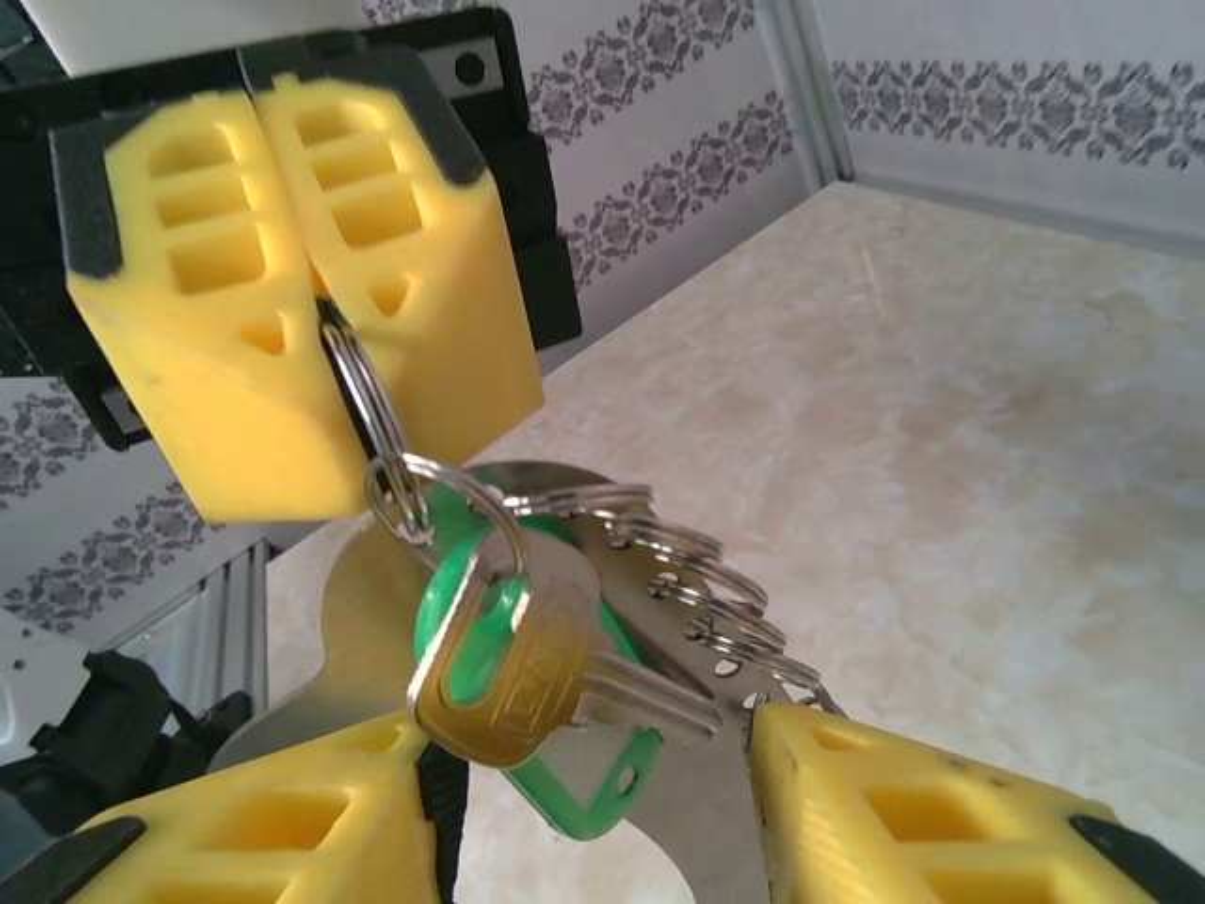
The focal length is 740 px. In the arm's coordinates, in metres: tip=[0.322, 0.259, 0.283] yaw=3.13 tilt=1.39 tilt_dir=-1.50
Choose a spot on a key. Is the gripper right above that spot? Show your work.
Key: at (505, 663)
Spot straight below the gripper: (607, 739)
Error right in the picture ≈ -0.002 m
Error up in the picture ≈ -0.003 m
Picture right, in the arm's axes = (cos(yaw), sin(yaw)) = (cos(3.13), sin(3.13)) = (-1.000, 0.012)
Picture up, in the arm's axes = (-sin(yaw), cos(yaw)) = (-0.012, -1.000)
Move = error right × picture right + error up × picture up = -0.002 × (-1.000, 0.012) + (-0.003) × (-0.012, -1.000) = (0.002, 0.003) m
Goal = tip + move = (0.322, 0.259) + (0.002, 0.003) = (0.324, 0.262) m
Distance to move = √(0.002² + 0.003²) = 0.004 m
Lined up (within 0.02 m)? 0.004 < 0.02, so yes
